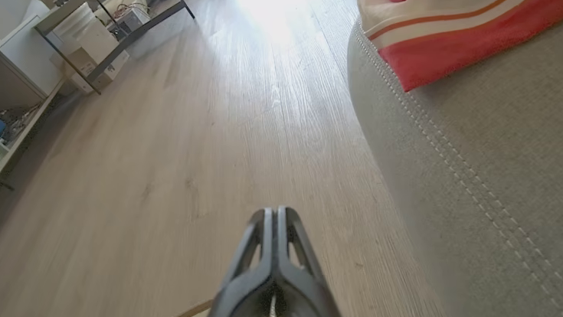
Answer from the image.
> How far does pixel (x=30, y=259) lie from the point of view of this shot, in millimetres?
The depth is 1258 mm.
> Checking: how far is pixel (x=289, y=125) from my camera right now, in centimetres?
About 97.2 cm.
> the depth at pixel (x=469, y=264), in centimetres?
21.9 cm.
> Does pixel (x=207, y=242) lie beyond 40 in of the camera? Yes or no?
No.
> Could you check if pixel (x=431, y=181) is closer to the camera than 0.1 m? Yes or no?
No.
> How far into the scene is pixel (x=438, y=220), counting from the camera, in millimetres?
That's 246 mm.
